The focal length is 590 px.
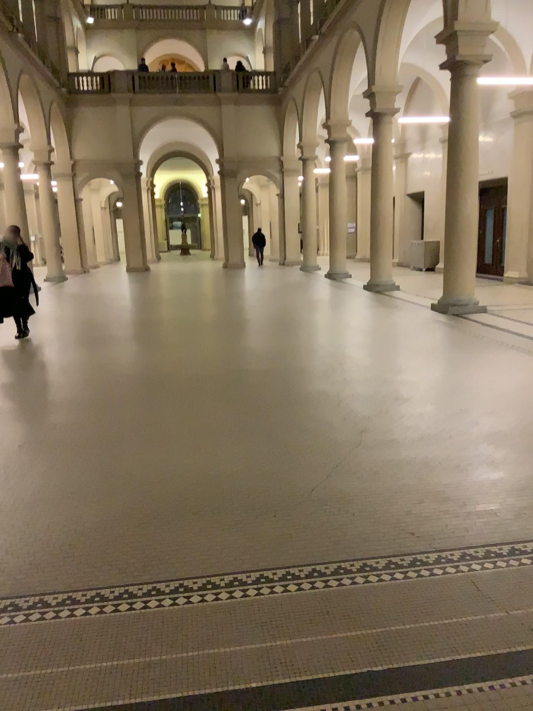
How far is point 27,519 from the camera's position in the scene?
332cm

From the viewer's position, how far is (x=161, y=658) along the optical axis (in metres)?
2.22

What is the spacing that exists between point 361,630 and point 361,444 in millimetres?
2020

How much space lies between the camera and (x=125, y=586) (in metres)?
2.67

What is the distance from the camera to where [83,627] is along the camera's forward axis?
94.5 inches

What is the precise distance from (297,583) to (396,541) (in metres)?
0.61

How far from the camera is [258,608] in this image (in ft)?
8.18

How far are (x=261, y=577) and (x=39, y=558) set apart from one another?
3.66 ft

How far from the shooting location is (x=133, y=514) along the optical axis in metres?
3.35

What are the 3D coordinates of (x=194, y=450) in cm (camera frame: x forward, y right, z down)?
(427, -51, 74)

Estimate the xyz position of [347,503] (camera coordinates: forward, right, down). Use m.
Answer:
(3.42, 0.47, 0.90)

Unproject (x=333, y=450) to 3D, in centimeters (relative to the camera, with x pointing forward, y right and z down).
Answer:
(421, 48, 73)

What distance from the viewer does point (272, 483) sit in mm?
3723

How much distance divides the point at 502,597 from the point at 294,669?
97 cm

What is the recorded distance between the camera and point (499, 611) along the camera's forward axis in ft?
7.91

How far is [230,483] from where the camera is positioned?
373 cm

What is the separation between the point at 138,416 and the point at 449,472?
256 centimetres
